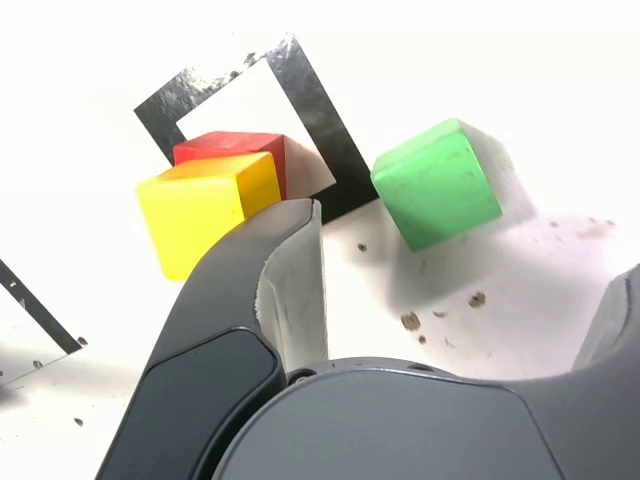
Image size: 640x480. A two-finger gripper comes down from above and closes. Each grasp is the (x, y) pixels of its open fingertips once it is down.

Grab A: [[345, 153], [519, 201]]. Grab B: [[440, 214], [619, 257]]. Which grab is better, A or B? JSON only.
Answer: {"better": "A", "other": "finger_hits_object"}

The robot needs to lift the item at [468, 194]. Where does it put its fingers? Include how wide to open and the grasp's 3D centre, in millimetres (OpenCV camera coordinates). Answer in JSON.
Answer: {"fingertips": [[372, 205], [498, 143]], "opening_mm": 63, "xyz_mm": [53, -30, 183]}

